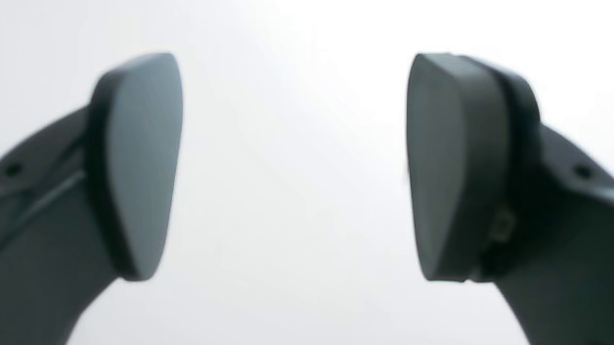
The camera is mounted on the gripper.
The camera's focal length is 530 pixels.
**Question:** Distance of the point at (576, 269) from the lens? Measure in inches. Round it.
**Answer:** 3

**Question:** What is the depth value of the point at (331, 166)? Measure in inches. Round it.
**Answer:** 9

**Question:** Find the real distance, not the image one, between the point at (576, 269) and the point at (599, 102). Measure in inches. Round it.
**Answer:** 8

**Question:** i need the depth for the point at (599, 102)
Measure in inches. Round it.
**Answer:** 10

**Question:** Order the point at (479, 180) and the point at (80, 73) by distance to the camera: which is closest?
**Answer:** point at (479, 180)

